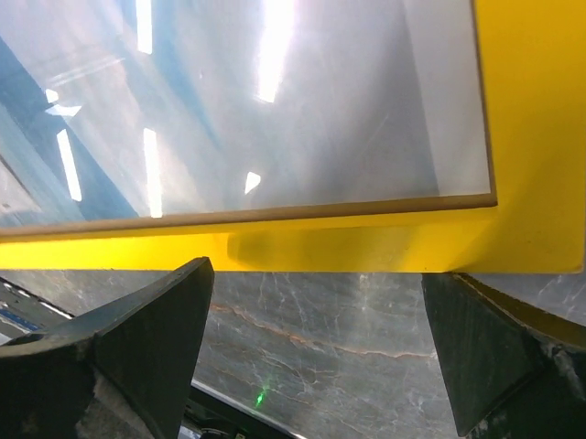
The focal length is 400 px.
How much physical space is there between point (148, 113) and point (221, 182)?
3.7 centimetres

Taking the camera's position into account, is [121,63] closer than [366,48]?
No

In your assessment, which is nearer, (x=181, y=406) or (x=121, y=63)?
(x=181, y=406)

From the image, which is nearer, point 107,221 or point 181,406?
point 181,406

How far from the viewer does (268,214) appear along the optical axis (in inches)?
6.29

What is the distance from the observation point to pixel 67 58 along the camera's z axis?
0.154 m

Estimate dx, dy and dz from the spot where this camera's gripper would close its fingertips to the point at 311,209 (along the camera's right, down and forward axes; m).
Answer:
(-0.002, -0.021, 0.000)

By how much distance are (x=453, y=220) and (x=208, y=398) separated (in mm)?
271

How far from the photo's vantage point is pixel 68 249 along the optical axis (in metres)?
0.220

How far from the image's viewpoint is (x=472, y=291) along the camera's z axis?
10.1 centimetres

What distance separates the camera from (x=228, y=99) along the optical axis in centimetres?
13.7

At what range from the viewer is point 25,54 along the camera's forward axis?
0.161m

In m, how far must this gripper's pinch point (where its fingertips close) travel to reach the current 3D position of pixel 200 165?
0.061

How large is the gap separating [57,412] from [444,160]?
109mm

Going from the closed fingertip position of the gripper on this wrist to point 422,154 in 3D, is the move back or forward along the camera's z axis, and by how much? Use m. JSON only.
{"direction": "back", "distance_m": 0.030}

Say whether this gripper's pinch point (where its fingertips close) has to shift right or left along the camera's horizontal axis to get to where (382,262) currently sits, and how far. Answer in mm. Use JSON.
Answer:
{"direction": "right", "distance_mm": 22}

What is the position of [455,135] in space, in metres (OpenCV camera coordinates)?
(0.047, -0.024, 0.111)

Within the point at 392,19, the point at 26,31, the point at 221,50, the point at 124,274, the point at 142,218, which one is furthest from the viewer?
the point at 124,274

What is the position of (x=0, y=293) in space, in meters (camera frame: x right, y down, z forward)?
(-0.256, 0.065, 0.364)

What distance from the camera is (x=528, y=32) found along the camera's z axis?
0.082 meters

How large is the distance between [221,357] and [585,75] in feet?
0.824

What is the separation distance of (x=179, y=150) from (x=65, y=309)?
0.787 feet

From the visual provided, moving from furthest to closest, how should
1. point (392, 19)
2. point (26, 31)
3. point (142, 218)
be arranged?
point (142, 218)
point (26, 31)
point (392, 19)

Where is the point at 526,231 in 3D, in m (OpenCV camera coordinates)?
(0.066, 0.003, 0.107)

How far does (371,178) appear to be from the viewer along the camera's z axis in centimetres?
13.2

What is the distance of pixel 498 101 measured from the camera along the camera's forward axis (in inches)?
3.63

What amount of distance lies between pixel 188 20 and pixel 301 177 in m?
0.062
